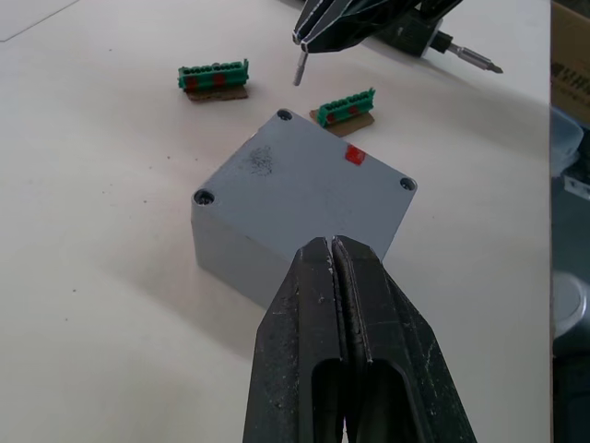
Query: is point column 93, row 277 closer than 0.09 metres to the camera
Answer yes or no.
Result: no
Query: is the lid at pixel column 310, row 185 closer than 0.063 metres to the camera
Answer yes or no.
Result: no
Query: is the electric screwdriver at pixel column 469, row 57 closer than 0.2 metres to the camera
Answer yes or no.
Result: no
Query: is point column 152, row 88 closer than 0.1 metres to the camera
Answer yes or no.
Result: no
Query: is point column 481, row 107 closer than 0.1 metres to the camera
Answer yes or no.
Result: no
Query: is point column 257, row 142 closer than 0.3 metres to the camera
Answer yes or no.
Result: yes
